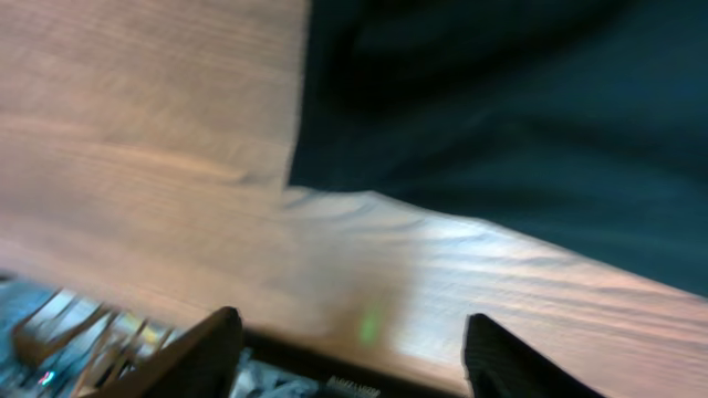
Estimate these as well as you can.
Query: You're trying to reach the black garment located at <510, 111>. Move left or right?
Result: Right
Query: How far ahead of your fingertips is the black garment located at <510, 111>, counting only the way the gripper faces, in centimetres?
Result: Around 7.3 centimeters
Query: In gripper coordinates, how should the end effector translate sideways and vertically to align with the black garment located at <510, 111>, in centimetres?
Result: Right 6.2 centimeters, then up 4.1 centimeters
